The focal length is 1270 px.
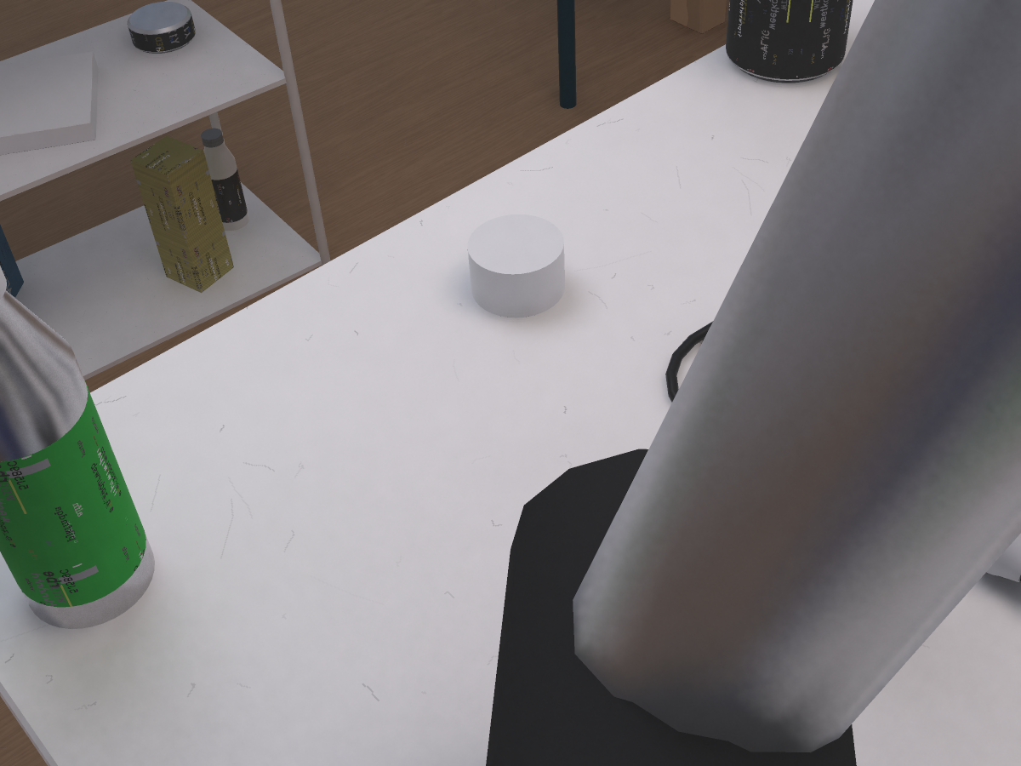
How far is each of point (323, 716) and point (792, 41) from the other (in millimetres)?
493

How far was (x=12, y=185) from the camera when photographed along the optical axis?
58.51 inches

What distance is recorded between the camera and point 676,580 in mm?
267

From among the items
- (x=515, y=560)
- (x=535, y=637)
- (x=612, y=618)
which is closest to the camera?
(x=612, y=618)

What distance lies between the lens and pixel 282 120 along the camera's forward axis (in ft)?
6.979

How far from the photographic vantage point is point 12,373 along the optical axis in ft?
1.408

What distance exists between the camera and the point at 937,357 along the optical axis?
20.3cm

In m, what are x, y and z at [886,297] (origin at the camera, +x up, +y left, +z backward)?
(0.014, -0.061, -0.204)

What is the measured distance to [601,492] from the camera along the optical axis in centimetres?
34.7

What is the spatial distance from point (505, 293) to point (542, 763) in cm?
35.6

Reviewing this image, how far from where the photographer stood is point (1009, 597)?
1.646 feet

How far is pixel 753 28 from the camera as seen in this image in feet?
2.499

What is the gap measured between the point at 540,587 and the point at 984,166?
7.39 inches

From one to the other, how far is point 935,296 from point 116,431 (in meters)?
0.469

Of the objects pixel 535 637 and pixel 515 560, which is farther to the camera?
pixel 515 560

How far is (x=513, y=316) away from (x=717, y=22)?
1784 millimetres

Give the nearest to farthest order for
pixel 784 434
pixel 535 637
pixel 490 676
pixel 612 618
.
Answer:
pixel 784 434 → pixel 612 618 → pixel 535 637 → pixel 490 676

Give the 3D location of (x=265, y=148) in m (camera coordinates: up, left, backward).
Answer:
(0.383, 0.400, -2.069)

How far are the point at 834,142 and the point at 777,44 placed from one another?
22.98 inches

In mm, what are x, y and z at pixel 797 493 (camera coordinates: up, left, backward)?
(-20, -53, -234)

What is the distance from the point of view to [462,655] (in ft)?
1.624

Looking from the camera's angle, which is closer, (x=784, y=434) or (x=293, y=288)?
(x=784, y=434)

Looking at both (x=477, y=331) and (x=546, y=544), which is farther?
(x=477, y=331)
